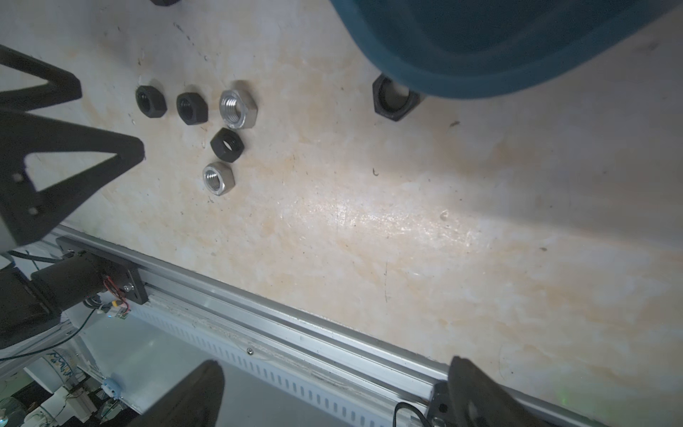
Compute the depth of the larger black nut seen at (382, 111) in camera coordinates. The camera is 13.1 cm from the larger black nut seen at (382, 111).
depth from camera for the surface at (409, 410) The camera is 22.9 cm from the surface at (409, 410).
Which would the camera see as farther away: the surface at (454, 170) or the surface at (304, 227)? the surface at (304, 227)
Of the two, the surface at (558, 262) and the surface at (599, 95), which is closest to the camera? I'd say the surface at (599, 95).
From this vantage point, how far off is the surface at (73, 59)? Roughly 23.7 cm from the viewpoint.
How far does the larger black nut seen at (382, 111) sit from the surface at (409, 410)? Roughly 24.8 cm.
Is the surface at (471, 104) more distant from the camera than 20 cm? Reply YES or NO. NO.
